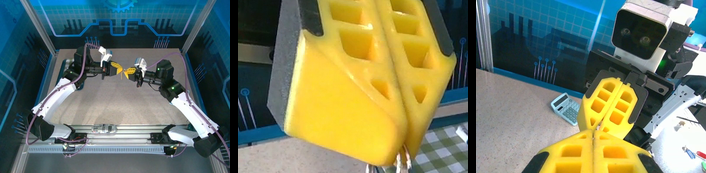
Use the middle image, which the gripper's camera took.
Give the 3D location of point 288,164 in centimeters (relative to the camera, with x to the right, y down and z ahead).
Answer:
(-12.3, 15.3, 67.6)

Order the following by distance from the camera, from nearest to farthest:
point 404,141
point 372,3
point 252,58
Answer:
point 404,141 → point 372,3 → point 252,58

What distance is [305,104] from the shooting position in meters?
0.10

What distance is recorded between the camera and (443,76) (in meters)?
0.10

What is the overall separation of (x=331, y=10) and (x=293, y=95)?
2.7cm

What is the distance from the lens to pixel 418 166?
0.63 metres

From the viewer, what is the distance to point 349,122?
9.1cm

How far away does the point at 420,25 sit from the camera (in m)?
0.11

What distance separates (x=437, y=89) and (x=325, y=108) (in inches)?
1.29

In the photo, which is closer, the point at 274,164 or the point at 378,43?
the point at 378,43

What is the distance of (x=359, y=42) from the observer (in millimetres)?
99

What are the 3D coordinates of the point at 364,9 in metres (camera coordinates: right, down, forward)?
(0.004, -0.023, 0.106)

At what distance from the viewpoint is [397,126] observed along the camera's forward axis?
0.278 feet

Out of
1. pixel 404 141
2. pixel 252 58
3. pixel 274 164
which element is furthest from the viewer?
pixel 274 164

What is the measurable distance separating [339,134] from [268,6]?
2.75 inches

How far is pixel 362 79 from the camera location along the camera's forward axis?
88mm

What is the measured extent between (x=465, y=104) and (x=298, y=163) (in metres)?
0.42

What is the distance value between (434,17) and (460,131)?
0.61m

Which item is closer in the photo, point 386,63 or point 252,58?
point 386,63

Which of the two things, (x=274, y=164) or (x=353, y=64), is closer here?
(x=353, y=64)

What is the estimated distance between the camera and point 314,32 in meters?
0.09

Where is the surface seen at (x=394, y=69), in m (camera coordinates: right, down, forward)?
(0.012, -0.005, 0.096)
